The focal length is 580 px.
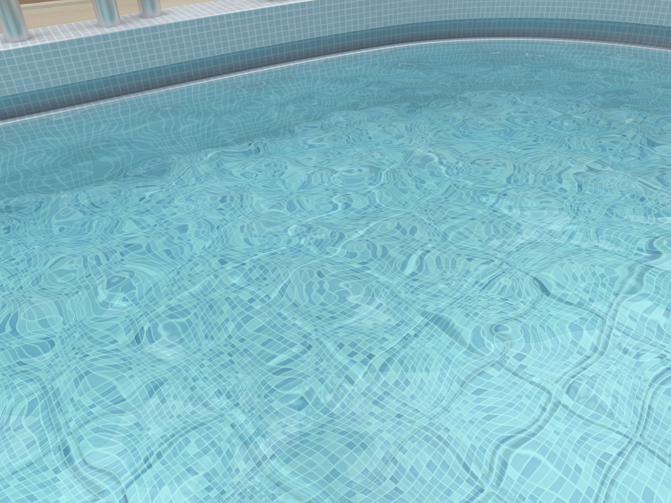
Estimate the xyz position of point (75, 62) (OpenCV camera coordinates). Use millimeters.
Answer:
(-1257, -915, 2812)

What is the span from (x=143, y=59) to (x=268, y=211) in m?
1.49

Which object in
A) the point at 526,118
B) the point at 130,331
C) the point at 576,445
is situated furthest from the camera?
the point at 526,118

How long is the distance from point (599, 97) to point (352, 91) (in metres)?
1.17

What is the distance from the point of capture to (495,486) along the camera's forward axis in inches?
42.8

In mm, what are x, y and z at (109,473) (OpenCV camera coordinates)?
(-448, 440, 1152)

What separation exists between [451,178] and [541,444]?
3.79ft

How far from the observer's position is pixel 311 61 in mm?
3401

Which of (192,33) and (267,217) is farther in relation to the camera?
(192,33)

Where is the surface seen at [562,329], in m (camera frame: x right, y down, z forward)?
(0.56, 0.19, 1.43)

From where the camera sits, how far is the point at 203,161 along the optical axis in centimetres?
234

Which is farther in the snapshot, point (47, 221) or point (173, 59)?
point (173, 59)

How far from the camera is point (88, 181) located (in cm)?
224

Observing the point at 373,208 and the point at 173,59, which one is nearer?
the point at 373,208

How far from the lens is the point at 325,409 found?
126 centimetres

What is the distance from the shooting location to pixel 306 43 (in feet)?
11.3

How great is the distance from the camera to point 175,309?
1.57 m

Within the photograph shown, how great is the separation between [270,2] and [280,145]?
1228 mm

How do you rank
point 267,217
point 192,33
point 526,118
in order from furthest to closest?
point 192,33
point 526,118
point 267,217

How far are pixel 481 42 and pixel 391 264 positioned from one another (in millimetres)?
2413

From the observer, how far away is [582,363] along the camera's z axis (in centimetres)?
133

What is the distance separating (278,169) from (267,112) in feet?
2.05

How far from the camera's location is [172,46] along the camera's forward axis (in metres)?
3.00
